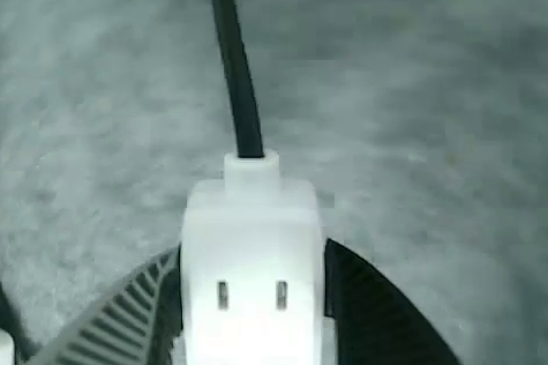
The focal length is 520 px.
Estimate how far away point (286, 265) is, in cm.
11.1
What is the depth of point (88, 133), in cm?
18.3
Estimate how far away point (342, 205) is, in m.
0.198
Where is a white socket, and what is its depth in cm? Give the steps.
Pixel: (248, 229)
Edges: (181, 277), (323, 277)
Size in pixels = 323 − 181 = 142 px
Real size ≈ 3.1 cm
Depth = focal length × real size / size in pixels = 520 × 3.1 / 142 = 11.4 cm
